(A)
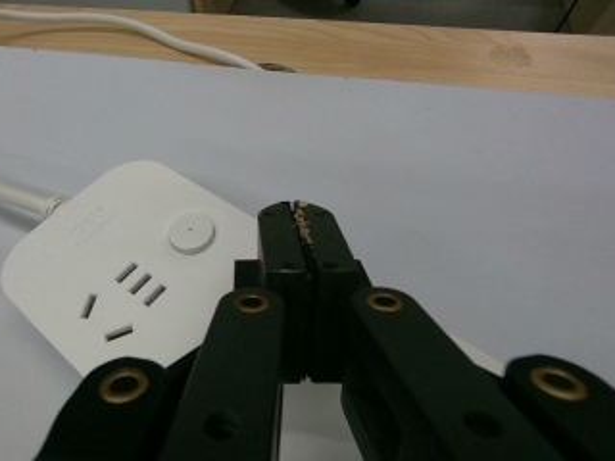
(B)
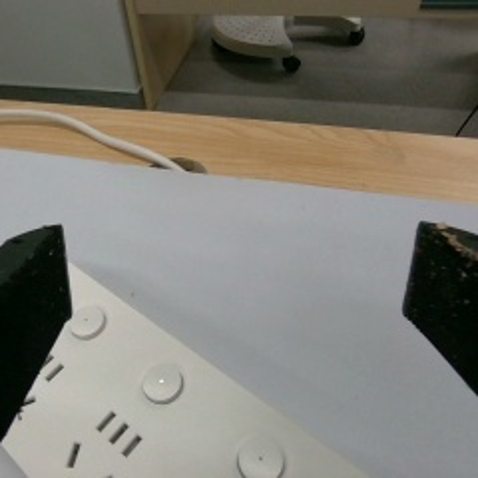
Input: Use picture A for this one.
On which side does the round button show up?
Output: left
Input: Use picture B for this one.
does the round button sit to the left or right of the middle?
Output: left
